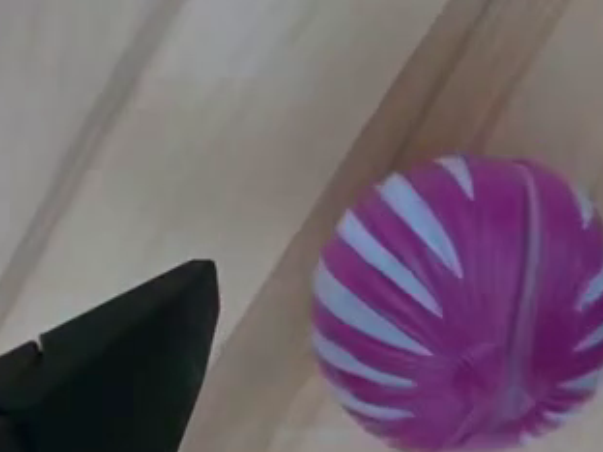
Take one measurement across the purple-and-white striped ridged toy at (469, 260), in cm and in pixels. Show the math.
Real size ≈ 4.7 cm
Opposite edges: (469, 157), (469, 451)
Size in pixels = 451 - 157 = 294 px
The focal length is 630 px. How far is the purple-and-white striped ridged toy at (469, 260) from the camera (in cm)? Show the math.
Depth = focal length * real size / size in pixels = 630 * 4.7 / 294 = 10.1 cm
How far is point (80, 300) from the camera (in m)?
0.132
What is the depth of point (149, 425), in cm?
8.3
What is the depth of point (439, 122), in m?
0.125
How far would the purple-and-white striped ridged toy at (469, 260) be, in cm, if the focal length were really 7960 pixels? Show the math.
Depth = focal length * real size / size in pixels = 7960 * 4.7 / 294 = 127.3 cm
